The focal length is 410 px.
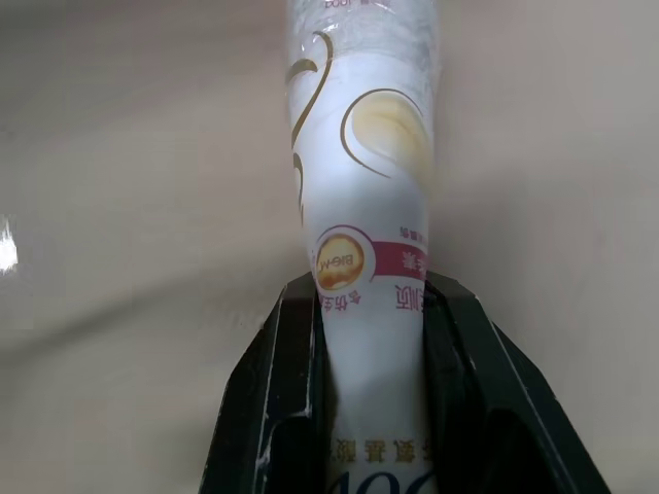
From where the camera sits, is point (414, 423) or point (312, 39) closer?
point (414, 423)

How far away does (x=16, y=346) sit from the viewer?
0.354 ft

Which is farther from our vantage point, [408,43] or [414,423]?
[408,43]

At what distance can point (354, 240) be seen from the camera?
0.068 m

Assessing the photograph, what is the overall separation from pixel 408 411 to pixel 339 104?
0.184 feet

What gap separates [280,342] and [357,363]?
13 mm

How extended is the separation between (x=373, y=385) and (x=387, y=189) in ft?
0.106

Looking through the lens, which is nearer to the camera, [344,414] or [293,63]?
[344,414]

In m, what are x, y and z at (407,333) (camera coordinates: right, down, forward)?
(0.013, 0.014, 0.065)

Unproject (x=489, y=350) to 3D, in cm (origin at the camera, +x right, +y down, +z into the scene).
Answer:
(2.5, 1.6, 6.2)

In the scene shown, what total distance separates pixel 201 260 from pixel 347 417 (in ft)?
0.246

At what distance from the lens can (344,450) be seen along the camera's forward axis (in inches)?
2.43

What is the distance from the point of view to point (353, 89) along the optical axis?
0.078m

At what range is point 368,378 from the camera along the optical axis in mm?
63

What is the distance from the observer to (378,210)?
6.9 cm

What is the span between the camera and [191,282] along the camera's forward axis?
0.388 feet

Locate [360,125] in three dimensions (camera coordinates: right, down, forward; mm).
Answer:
(7, -22, 74)

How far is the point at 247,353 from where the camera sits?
2.63 inches

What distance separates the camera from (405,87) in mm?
80

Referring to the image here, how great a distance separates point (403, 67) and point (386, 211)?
0.110 ft
